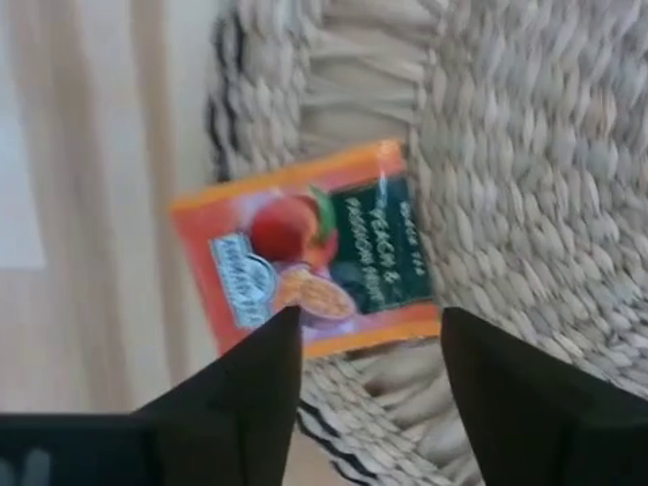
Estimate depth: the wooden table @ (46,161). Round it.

6 inches

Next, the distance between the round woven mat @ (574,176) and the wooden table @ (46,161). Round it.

7 inches

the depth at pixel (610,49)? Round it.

5 inches

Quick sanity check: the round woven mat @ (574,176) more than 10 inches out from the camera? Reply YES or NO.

NO

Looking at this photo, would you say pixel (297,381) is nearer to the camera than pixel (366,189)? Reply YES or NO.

YES

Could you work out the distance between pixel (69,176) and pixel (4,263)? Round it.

2 inches

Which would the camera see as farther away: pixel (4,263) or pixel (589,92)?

pixel (4,263)

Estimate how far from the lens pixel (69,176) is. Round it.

6 inches

